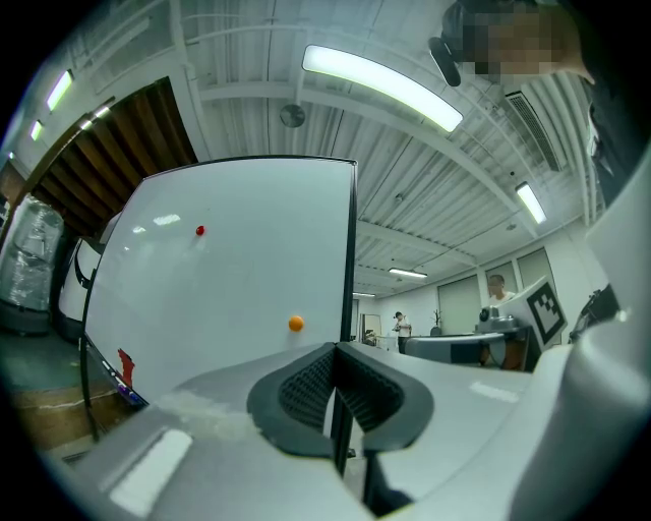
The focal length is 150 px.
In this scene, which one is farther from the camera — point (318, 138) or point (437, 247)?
point (437, 247)

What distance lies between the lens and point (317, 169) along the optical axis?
56.7 centimetres

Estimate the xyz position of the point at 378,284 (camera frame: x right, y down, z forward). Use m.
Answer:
(1.329, 0.607, 3.846)

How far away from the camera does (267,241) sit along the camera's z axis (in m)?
0.41

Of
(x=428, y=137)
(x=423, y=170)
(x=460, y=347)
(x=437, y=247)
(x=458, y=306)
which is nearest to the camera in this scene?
(x=460, y=347)

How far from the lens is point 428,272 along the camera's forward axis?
11.762 ft

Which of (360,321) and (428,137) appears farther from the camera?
(360,321)

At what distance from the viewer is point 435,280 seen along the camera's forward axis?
363.9cm

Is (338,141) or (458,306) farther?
(458,306)

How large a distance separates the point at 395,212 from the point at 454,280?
2873mm

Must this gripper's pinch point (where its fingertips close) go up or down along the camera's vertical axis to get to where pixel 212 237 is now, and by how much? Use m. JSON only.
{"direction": "up", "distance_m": 0.121}

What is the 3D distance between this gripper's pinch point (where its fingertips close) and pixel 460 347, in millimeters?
116

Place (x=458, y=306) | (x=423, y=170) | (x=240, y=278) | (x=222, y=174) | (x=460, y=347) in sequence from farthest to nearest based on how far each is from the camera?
(x=458, y=306) > (x=423, y=170) > (x=222, y=174) > (x=240, y=278) > (x=460, y=347)

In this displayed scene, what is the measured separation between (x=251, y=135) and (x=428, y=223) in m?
2.81

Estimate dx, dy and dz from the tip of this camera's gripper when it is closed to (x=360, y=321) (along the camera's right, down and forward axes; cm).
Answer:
(83.2, 148.1, 361.7)

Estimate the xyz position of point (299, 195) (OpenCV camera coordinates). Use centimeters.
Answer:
(-9.6, -22.3, 49.6)

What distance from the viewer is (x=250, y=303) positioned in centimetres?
34.4

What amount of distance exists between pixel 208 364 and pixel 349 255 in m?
0.47

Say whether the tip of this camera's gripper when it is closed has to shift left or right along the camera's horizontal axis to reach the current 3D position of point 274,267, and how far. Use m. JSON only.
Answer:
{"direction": "left", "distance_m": 0.149}

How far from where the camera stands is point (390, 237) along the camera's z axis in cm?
256.8

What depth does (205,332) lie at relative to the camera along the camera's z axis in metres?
0.29

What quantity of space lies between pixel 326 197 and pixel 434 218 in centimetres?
240.7

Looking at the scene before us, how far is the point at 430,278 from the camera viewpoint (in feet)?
12.02

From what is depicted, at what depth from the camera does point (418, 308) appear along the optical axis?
379.7 cm

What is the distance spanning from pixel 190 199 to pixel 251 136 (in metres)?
1.55

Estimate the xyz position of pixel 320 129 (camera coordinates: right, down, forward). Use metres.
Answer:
(-0.068, -1.317, 1.260)

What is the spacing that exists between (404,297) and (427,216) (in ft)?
8.65
